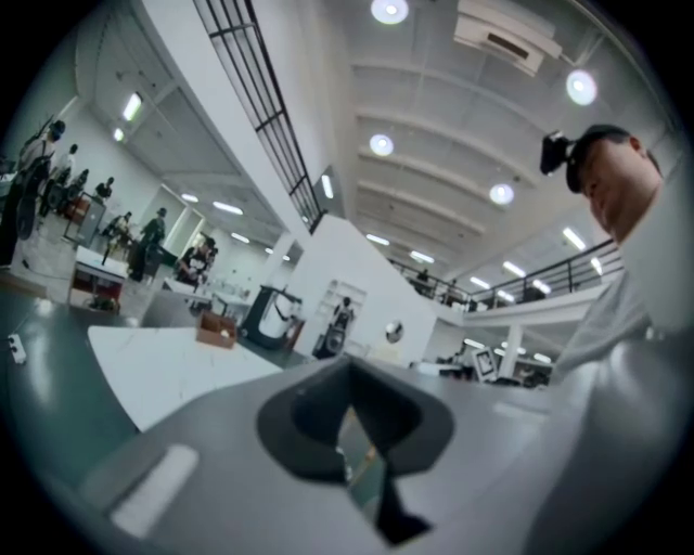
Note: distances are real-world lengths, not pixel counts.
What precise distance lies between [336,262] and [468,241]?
19.416 feet

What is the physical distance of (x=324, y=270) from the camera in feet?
13.76

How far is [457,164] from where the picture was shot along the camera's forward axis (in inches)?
149.70

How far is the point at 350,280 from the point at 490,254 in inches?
205.26

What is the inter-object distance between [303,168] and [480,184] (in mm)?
5307

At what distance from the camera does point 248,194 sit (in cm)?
304.3

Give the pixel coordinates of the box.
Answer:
(216, 330)

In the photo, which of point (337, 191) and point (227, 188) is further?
point (337, 191)

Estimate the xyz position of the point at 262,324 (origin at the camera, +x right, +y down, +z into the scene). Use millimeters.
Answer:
(-1508, 813, 2642)

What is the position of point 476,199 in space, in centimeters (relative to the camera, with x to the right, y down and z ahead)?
(436.8, -269.5, 442.2)

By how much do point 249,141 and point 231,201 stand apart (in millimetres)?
2633

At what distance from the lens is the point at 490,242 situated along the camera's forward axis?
4849 mm

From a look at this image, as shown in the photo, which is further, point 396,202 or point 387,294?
point 396,202

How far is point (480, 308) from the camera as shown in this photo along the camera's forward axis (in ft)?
16.94

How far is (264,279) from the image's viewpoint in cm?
330.1

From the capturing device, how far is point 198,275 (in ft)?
7.10

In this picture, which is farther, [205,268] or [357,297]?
[357,297]

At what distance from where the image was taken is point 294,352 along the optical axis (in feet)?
10.32
